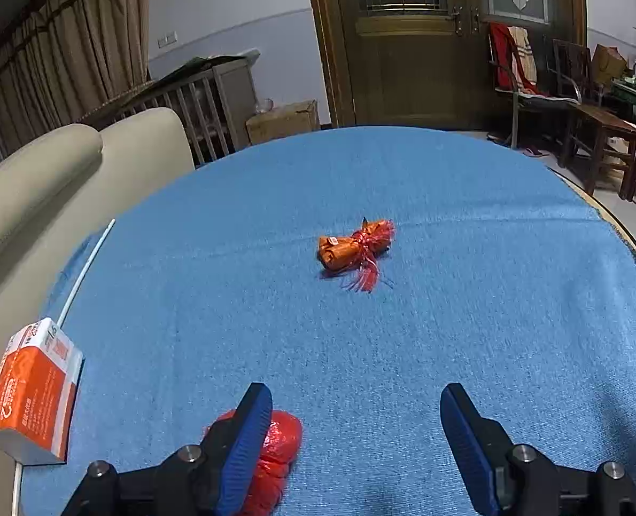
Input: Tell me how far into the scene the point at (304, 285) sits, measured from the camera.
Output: Approx. 11.9 in
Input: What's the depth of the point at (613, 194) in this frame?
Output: Approx. 55.3 in
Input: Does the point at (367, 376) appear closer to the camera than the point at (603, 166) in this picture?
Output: Yes
